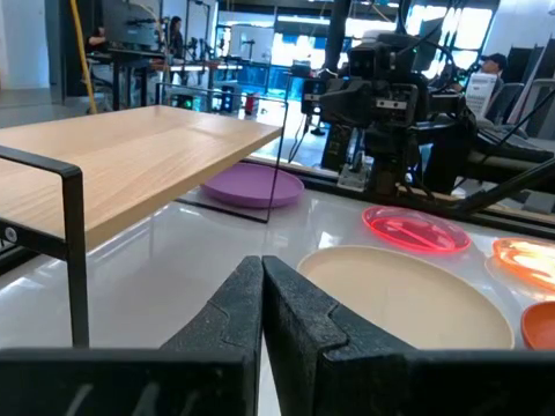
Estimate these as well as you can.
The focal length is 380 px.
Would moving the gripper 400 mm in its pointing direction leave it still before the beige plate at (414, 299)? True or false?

False.

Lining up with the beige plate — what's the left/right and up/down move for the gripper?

Right 203 mm, down 184 mm.

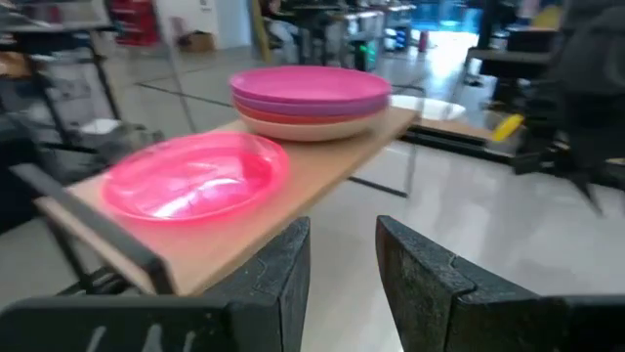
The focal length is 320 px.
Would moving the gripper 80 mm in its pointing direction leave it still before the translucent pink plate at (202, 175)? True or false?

True.

